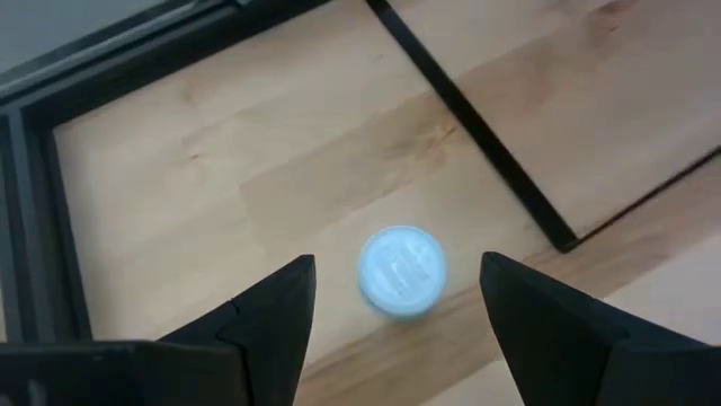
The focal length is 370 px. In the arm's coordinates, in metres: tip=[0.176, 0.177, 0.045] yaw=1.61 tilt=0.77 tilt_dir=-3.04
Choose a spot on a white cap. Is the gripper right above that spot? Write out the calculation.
White cap: pixel (401, 271)
Spot straight below the gripper: (397, 270)
Gap right in the image ≈ 0.001 m
Gap up in the image ≈ -0.001 m
Image right, in the arm's axes = (cos(yaw), sin(yaw)) = (cos(1.61), sin(1.61)) = (-0.039, 0.999)
Image up, in the arm's axes = (-sin(yaw), cos(yaw)) = (-0.999, -0.039)
Move = gap right × image right + gap up × image up = 0.001 × (-0.039, 0.999) + (-0.001) × (-0.999, -0.039) = (0.001, 0.001) m
Goal = tip + move = (0.176, 0.177) + (0.001, 0.001) = (0.177, 0.178) m
Distance to move = √(0.001² + 0.001²) = 0.001 m
Lined up (within 0.02 m)? 0.001 < 0.02, so yes
